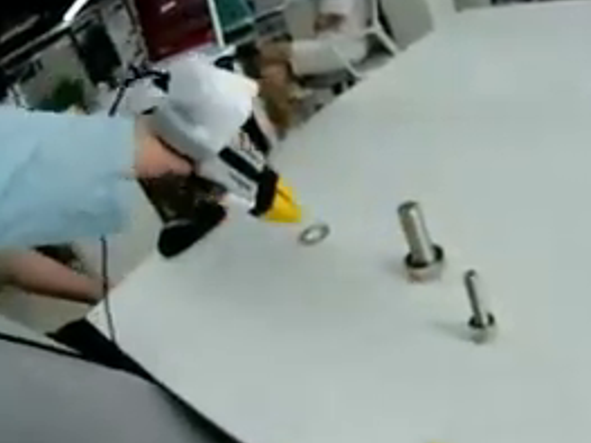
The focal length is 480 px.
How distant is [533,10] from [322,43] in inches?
66.19

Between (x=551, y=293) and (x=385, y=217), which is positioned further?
(x=385, y=217)

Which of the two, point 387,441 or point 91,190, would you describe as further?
point 91,190

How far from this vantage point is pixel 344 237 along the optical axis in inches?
19.61

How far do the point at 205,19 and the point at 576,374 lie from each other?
0.755 metres

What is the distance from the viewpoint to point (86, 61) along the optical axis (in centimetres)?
467.0

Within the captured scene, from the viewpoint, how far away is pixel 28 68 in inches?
188.62

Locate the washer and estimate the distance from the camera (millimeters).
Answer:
(313,232), 532 millimeters

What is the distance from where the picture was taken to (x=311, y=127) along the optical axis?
0.824 meters

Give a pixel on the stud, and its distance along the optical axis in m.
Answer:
(421, 241), 0.376 m

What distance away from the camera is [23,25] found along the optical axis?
466.1 centimetres

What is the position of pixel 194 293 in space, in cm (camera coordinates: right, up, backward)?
(-11.6, -8.1, -53.3)

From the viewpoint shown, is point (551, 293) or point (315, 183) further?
point (315, 183)

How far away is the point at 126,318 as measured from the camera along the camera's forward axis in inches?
21.94

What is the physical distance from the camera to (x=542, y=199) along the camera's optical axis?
0.409 meters

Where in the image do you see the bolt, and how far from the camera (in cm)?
[479, 304], 29.8 cm

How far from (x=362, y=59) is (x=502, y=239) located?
2431 mm

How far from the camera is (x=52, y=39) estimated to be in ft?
15.326

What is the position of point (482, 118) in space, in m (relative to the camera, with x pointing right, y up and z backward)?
(0.248, 0.142, -0.596)

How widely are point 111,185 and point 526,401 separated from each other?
35.9 cm
